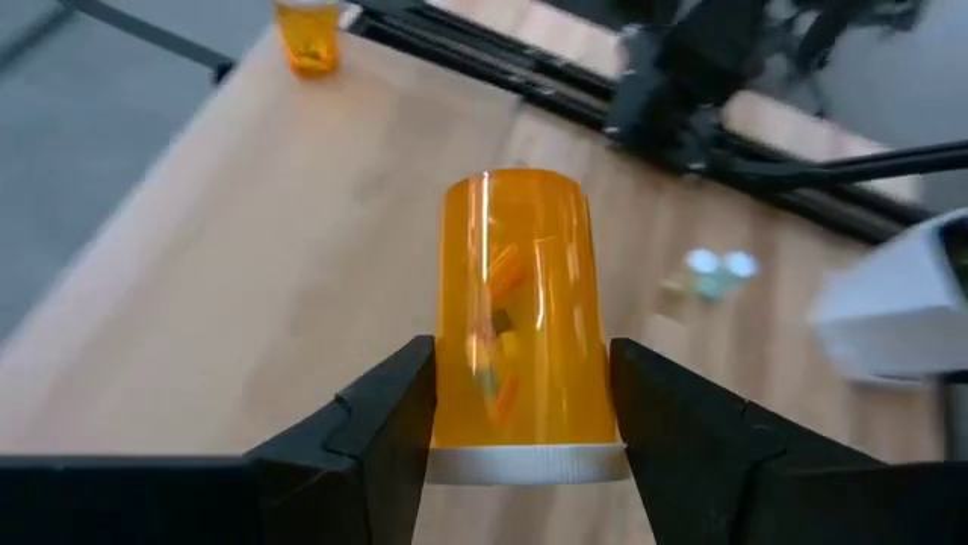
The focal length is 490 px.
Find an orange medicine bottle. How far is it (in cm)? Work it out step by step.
Location: (515, 327)
Endpoints: (528, 170), (528, 483)
Span in the image = 483 - 170 = 313 px
Physical span ≈ 6.6 cm
Distance from the camera = focal length × physical span / span in the image = 490 × 6.6 / 313 = 10.3 cm
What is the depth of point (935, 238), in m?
0.413
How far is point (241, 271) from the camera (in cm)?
28.2
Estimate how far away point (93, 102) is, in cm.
143.5
